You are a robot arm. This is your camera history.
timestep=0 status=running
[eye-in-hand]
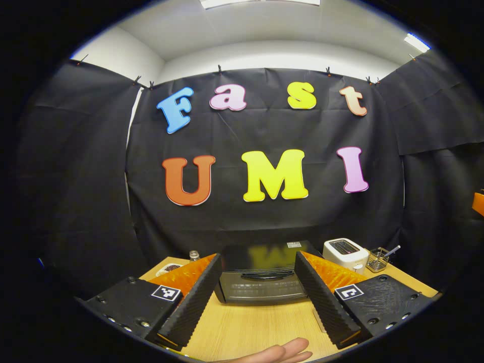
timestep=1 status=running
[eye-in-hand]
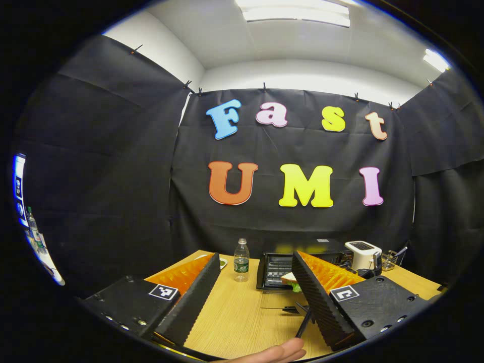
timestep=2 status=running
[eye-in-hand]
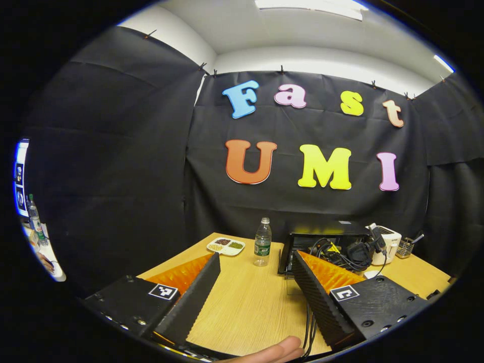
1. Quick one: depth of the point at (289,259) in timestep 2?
42.8 cm
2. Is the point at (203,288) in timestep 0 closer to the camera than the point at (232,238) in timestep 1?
Yes
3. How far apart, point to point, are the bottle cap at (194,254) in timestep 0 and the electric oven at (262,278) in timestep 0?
21.9 cm
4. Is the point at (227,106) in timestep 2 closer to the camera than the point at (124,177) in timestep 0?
No
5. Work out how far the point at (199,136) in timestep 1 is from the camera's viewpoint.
100.5 cm
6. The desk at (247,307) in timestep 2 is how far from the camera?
28.5 cm
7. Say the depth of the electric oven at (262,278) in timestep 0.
31.8 cm
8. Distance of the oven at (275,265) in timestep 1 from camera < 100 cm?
Yes
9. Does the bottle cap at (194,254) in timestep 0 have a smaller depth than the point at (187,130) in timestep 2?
Yes
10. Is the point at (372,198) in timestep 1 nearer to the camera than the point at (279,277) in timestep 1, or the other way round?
The point at (279,277) in timestep 1
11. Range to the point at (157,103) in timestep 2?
67.0 cm
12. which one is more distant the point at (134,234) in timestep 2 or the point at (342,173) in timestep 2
The point at (342,173) in timestep 2
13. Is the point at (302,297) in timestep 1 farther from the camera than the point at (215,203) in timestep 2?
No
